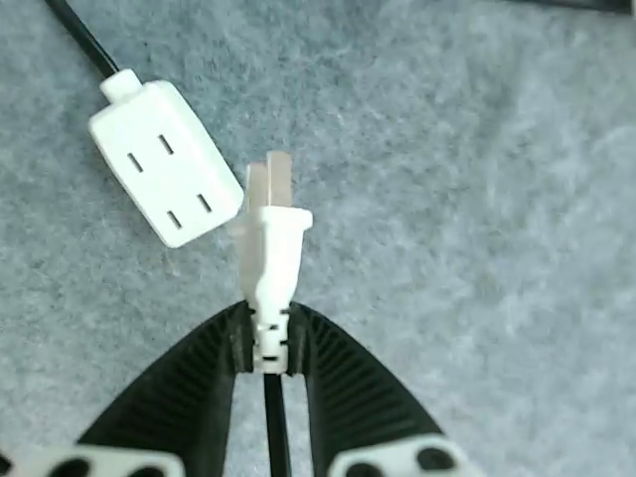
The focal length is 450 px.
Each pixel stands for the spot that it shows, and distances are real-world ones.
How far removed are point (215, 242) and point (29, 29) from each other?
98 millimetres

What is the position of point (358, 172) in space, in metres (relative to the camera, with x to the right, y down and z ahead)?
(0.018, -0.024, 0.176)

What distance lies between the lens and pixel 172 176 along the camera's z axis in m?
0.150

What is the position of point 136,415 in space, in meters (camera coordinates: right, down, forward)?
(-0.032, 0.034, 0.084)

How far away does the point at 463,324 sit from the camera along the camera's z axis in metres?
0.197

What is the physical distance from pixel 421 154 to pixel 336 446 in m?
0.122

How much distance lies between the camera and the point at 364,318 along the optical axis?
7.71 inches

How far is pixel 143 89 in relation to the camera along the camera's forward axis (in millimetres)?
143

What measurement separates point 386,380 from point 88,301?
0.144 meters

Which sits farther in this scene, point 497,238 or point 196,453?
point 497,238

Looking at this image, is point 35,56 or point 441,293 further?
point 441,293

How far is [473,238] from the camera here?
0.607ft

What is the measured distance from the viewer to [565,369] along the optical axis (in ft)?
0.678

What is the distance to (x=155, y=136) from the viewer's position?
0.146m

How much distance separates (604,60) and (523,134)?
0.124 feet

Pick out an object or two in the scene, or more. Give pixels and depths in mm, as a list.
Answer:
- white outlet socket (166,189): 151 mm
- white two-prong plug (273,248): 120 mm

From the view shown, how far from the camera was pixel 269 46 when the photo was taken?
16.1 cm
